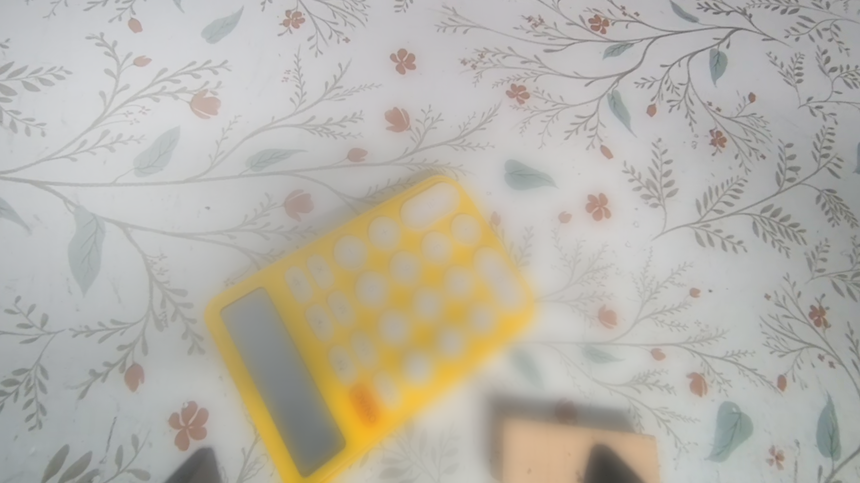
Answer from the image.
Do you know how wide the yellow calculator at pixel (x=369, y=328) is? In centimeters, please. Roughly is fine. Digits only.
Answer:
9
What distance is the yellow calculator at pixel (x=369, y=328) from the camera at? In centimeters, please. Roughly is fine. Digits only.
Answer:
21
